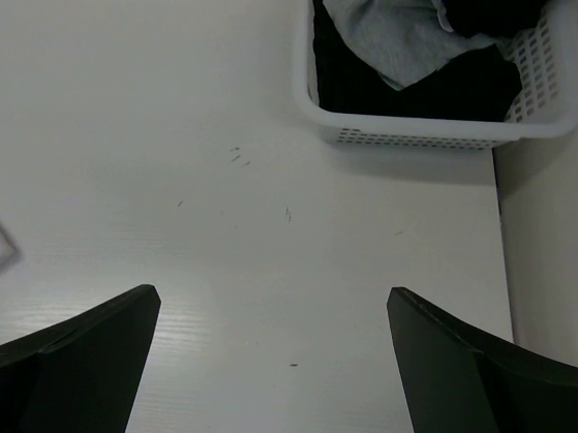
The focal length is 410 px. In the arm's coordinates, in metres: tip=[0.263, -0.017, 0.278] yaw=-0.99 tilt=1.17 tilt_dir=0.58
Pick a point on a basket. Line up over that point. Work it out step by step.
Basket: pixel (545, 111)
Where the gripper would land: (279, 341)
Offset right in the picture ≈ 0.259 m
Offset up in the picture ≈ 0.215 m
Picture right, in the arm's axes = (cos(yaw), sin(yaw)) = (cos(-0.99), sin(-0.99)) = (0.549, -0.836)
Picture up, in the arm's axes = (-sin(yaw), cos(yaw)) = (0.836, 0.549)
Move = offset right × picture right + offset up × picture up = 0.259 × (0.549, -0.836) + 0.215 × (0.836, 0.549) = (0.322, -0.098) m
New position = tip + move = (0.263, -0.017) + (0.322, -0.098) = (0.585, -0.115) m
Distance to move = √(0.322² + (-0.098)²) = 0.337 m
Lined up already (within 0.02 m)? 0.337 ≥ 0.02, so no
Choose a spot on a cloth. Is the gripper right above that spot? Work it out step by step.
Cloth: pixel (396, 34)
Where the gripper would land: (279, 341)
Offset right in the picture ≈ 0.117 m
Offset up in the picture ≈ 0.300 m
Picture right, in the arm's axes = (cos(yaw), sin(yaw)) = (cos(-0.99), sin(-0.99)) = (0.549, -0.836)
Picture up, in the arm's axes = (-sin(yaw), cos(yaw)) = (0.836, 0.549)
Move = offset right × picture right + offset up × picture up = 0.117 × (0.549, -0.836) + 0.300 × (0.836, 0.549) = (0.315, 0.067) m
New position = tip + move = (0.263, -0.017) + (0.315, 0.067) = (0.578, 0.050) m
Distance to move = √(0.315² + 0.067²) = 0.322 m
Lined up (within 0.02 m)? 0.322 ≥ 0.02, so no
